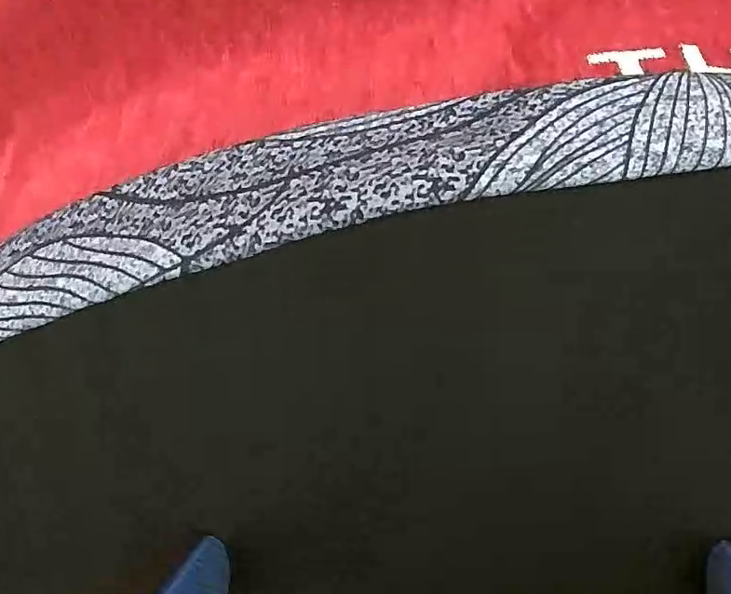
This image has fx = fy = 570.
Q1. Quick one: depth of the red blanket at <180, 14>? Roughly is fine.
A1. 20 cm.

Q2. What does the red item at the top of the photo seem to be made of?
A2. Fabric

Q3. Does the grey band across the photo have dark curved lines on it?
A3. Yes, it does

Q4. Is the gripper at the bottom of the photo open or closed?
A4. The gripper is open, with its two blue fingertips spread well apart.

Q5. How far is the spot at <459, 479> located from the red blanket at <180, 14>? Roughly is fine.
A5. 20 cm.

